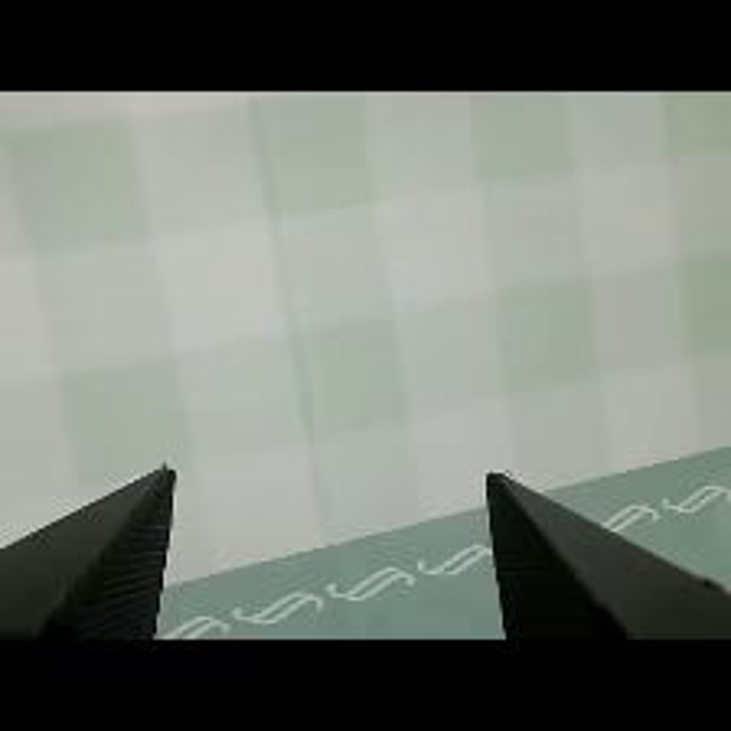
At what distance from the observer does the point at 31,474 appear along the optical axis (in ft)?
0.853

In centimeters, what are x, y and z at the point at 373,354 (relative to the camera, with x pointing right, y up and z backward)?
(1.2, 0.9, -28.6)

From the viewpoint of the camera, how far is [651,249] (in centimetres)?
31.0

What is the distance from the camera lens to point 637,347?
1.024ft

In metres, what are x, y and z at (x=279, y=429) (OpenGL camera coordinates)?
(-0.022, -0.018, -0.279)

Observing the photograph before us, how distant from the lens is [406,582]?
0.972 feet

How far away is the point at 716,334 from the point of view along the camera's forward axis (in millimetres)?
320

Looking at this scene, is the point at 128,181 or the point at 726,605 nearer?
the point at 726,605

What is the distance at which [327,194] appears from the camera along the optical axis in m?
0.277

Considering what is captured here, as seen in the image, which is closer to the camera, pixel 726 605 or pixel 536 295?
pixel 726 605

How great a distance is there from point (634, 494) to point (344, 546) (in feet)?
0.400

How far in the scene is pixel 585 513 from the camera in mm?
312

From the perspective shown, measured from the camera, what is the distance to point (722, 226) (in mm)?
317

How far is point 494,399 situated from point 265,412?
3.45 inches

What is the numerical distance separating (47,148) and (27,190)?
0.015 meters

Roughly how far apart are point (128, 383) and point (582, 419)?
0.173m

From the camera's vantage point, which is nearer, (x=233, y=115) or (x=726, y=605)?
(x=726, y=605)

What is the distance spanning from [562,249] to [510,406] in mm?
63

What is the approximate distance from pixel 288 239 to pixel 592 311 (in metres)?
0.122

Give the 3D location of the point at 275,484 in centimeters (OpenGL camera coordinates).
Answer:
(-2.3, -3.8, -28.1)

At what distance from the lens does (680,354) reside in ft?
1.040
